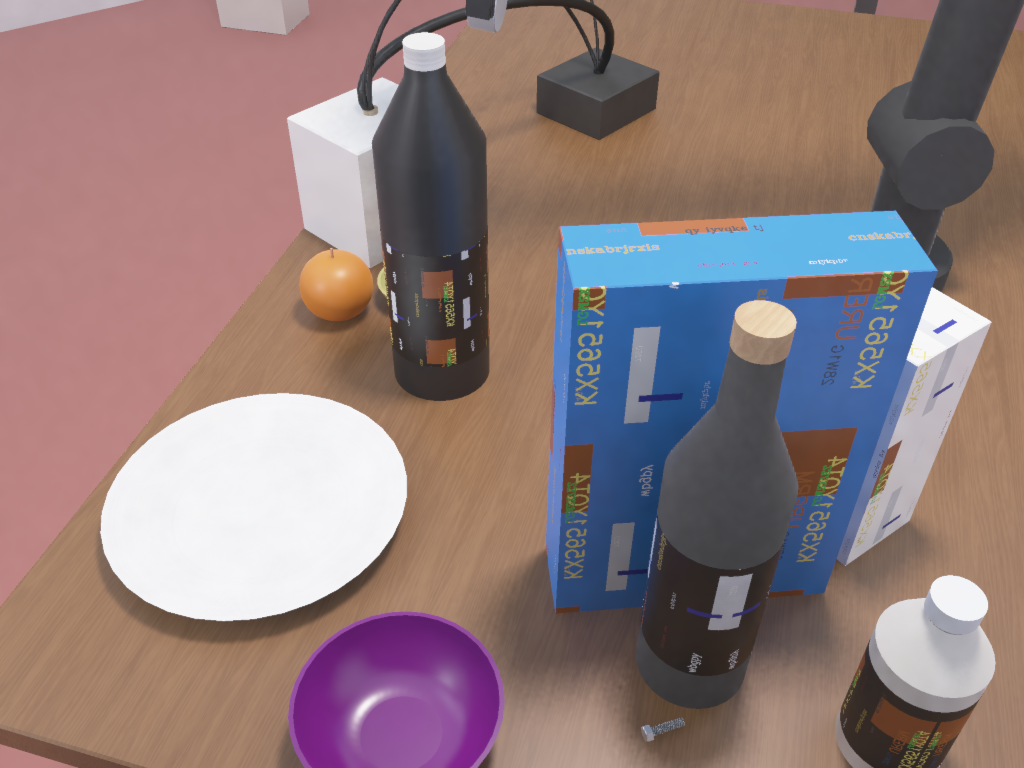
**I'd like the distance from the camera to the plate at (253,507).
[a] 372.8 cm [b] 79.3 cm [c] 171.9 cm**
b

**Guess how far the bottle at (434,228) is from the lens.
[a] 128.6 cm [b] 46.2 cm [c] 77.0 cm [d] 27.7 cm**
c

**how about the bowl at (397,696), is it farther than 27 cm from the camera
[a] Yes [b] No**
a

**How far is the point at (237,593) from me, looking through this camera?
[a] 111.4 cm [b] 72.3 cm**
b

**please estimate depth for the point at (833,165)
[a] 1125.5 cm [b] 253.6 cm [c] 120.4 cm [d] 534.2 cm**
c

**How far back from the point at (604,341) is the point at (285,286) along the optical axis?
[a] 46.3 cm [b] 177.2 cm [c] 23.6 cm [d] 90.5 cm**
a

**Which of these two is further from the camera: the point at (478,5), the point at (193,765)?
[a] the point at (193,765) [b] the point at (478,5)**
b

